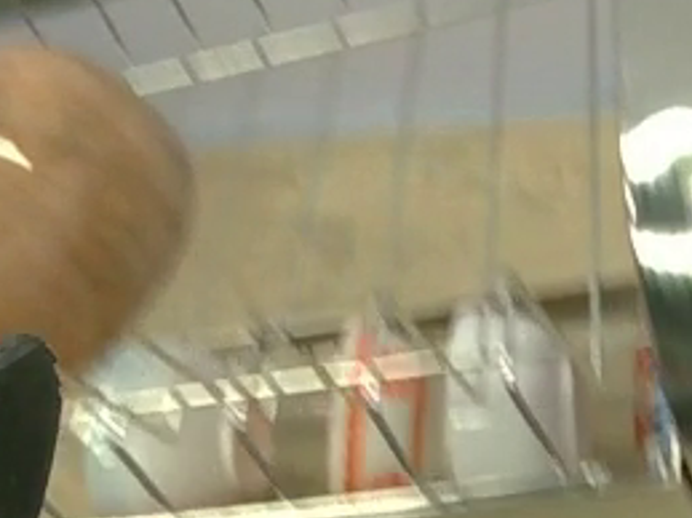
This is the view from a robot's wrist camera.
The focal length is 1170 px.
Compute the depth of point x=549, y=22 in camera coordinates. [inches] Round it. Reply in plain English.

From the lens, point x=549, y=22 is about 32 inches away.

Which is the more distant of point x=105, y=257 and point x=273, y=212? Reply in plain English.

From the camera's viewpoint, the farther of point x=105, y=257 and point x=273, y=212 is point x=273, y=212.

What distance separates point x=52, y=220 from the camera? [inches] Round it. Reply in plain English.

From the viewpoint of this photo, point x=52, y=220 is 12 inches away.

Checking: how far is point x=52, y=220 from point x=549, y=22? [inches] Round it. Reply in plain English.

Measured in 3D, the distance from point x=52, y=220 to point x=549, y=22 is 23 inches.

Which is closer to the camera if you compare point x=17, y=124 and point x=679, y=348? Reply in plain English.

Of point x=17, y=124 and point x=679, y=348, the one in front from the camera's view is point x=679, y=348.

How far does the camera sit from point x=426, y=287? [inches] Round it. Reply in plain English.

The depth of point x=426, y=287 is 29 inches.

